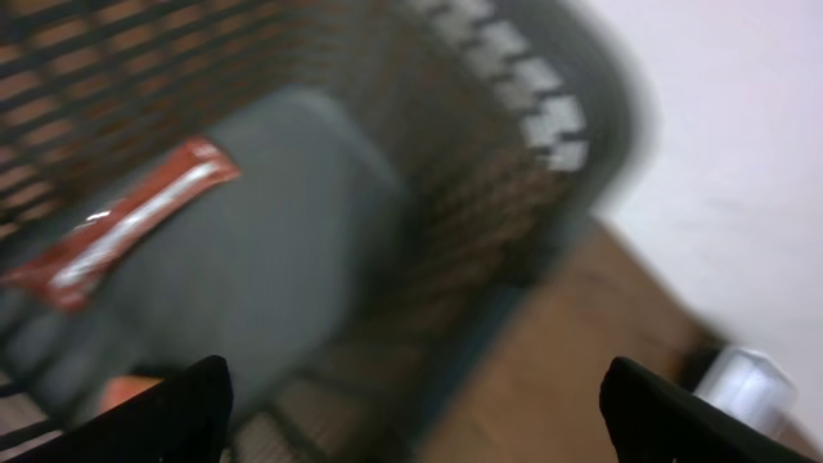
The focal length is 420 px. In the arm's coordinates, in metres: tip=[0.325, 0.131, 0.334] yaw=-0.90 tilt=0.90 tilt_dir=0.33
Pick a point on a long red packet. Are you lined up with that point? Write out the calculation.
Long red packet: at (61, 275)
Going straight down, the gripper lands at: (274, 391)
Gap right in the image ≈ -0.171 m
Gap up in the image ≈ 0.082 m
Image right, in the arm's axes = (cos(yaw), sin(yaw)) = (cos(-0.90), sin(-0.90)) = (0.622, -0.783)
Image up, in the arm's axes = (-sin(yaw), cos(yaw)) = (0.783, 0.622)
Move = gap right × image right + gap up × image up = -0.171 × (0.622, -0.783) + 0.082 × (0.783, 0.622) = (-0.042, 0.185) m
Target = tip + move = (0.325, 0.131) + (-0.042, 0.185) = (0.283, 0.316) m
Length of the move = √((-0.042)² + 0.185²) = 0.190 m
Lined up (within 0.02 m)? 0.190 ≥ 0.02, so no
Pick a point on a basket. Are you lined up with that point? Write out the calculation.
Basket: at (464, 89)
Going straight down, the gripper lands at: (274, 391)
Gap right in the image ≈ 0.106 m
Gap up in the image ≈ 0.234 m
Image right, in the arm's axes = (cos(yaw), sin(yaw)) = (cos(-0.90), sin(-0.90)) = (0.622, -0.783)
Image up, in the arm's axes = (-sin(yaw), cos(yaw)) = (0.783, 0.622)
Move = gap right × image right + gap up × image up = 0.106 × (0.622, -0.783) + 0.234 × (0.783, 0.622) = (0.249, 0.063) m
Target = tip + move = (0.325, 0.131) + (0.249, 0.063) = (0.574, 0.194) m
Length of the move = √(0.249² + 0.063²) = 0.257 m
Lined up (within 0.02 m)? 0.257 ≥ 0.02, so no
